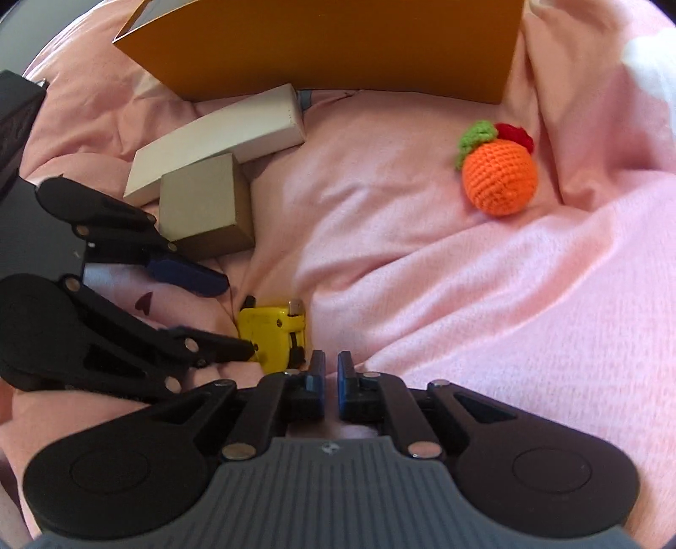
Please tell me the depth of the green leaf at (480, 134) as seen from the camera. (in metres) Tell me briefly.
The camera is 0.136m from the green leaf at (480, 134).

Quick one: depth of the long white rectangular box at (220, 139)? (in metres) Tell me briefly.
Maybe 0.206m.

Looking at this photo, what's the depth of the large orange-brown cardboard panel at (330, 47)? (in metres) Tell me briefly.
Depth: 0.168m.

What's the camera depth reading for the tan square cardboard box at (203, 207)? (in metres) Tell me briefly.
The camera is 0.189m from the tan square cardboard box at (203, 207).

